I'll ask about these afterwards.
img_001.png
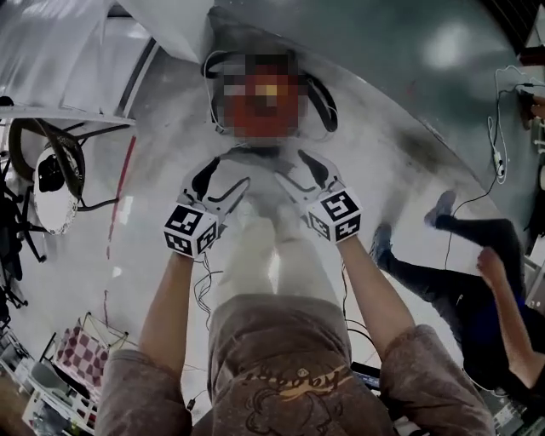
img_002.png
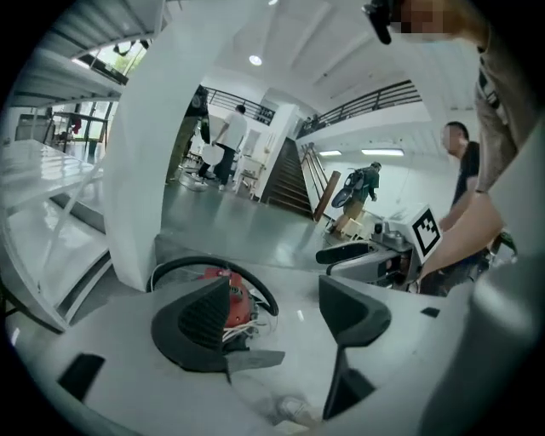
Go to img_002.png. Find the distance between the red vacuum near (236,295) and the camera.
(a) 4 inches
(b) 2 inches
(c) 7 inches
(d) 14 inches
d
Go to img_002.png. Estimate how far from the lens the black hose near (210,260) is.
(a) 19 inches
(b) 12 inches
a
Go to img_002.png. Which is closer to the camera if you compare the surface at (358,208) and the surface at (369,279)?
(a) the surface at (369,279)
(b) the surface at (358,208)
a
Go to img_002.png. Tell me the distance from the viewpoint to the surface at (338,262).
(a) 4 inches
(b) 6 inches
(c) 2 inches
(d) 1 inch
b
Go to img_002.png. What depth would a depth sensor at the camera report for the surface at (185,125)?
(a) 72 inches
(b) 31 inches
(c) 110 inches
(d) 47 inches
d
